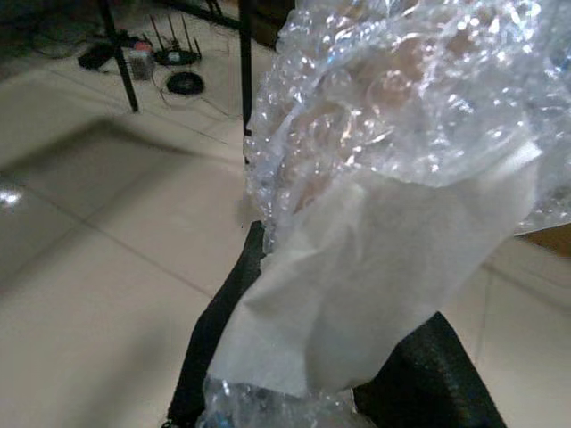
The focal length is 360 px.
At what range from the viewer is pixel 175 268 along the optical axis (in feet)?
3.134

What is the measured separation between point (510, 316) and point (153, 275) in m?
0.908

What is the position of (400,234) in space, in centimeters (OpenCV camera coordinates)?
(2.0, 0.4, 6.4)

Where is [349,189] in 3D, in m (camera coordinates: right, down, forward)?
(0.010, -0.003, 0.060)

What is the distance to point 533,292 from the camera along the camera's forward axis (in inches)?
36.98

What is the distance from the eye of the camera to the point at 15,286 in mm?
920

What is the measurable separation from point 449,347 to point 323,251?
0.029m

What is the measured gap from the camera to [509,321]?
88.7 cm

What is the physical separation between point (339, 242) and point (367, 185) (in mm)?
11

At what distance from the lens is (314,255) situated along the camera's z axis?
6.4 cm

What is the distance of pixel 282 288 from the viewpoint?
65 mm

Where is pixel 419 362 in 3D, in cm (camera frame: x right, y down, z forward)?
(2.3, 2.7, 6.3)

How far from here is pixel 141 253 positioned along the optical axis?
985 millimetres

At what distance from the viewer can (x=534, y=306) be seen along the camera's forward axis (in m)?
0.915

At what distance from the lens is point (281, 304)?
65 mm
